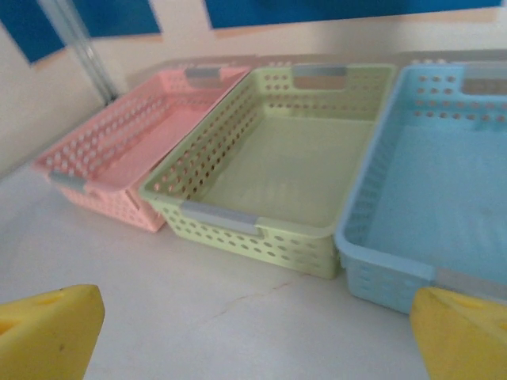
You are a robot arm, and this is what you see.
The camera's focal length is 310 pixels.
Suppose a half-photo thumbnail must exclude the part of the light blue basket at x=423, y=223. Which half, left or right, should it show?

left

Suppose the right side of the image were blacked out. Would the part of the light blue basket at x=423, y=223 be hidden?

yes

